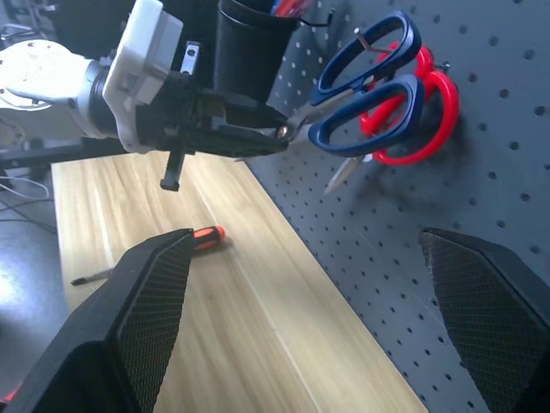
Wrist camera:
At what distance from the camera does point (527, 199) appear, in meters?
approx. 0.212 m
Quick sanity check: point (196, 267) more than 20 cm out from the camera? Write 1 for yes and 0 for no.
1
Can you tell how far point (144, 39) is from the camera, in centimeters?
approx. 17.2 cm
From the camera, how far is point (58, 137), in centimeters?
approx. 25.3 cm
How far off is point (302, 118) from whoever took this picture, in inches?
approx. 9.8 in
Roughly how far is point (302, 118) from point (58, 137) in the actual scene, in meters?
approx. 0.183 m
